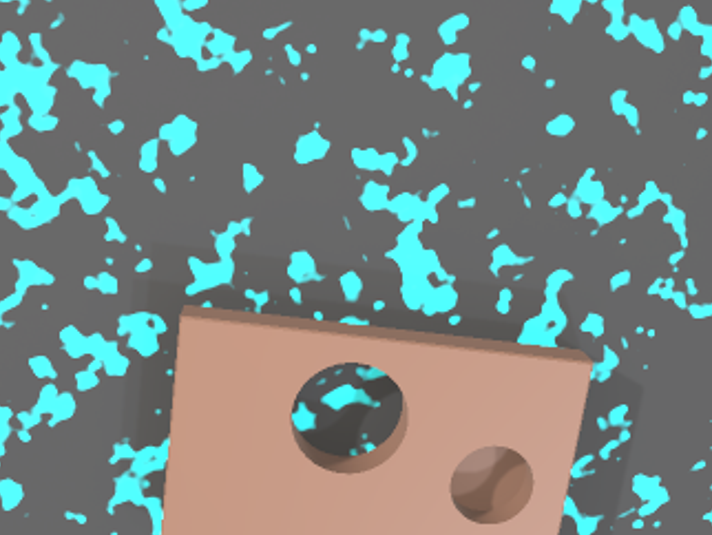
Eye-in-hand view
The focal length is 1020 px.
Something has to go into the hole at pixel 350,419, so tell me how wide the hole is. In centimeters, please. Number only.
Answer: 2.5
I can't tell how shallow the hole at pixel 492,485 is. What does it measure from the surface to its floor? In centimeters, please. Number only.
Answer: 0.8
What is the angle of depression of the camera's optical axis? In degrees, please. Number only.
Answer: 78
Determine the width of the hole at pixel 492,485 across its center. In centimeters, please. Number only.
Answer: 1.9
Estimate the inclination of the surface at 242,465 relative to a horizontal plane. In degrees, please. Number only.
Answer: 0
